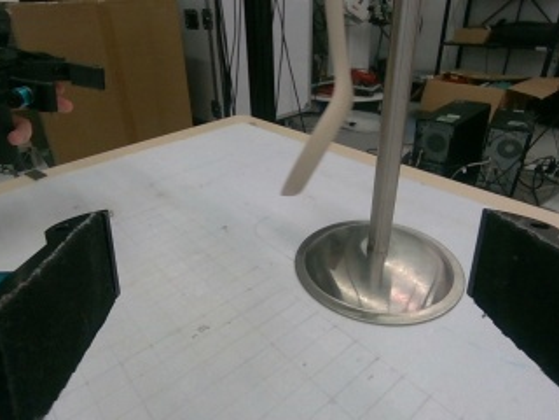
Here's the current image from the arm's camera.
The distance between the lens and the spot at <512, 39> is 2712 mm.
From the spot at <233, 277> to the spot at <413, 230> it is 192 mm.
The camera sees the spot at <413, 230> at a depth of 400 mm.
Between the spot at <233, 277> and the spot at <455, 30>, the more distant from the lens is the spot at <455, 30>.
Seen from the camera, the spot at <60, 219> lies at a depth of 444 mm.
The spot at <74, 214> sits 454 mm from the camera.
The z-distance from the camera to the spot at <187, 18> is 2217 mm.
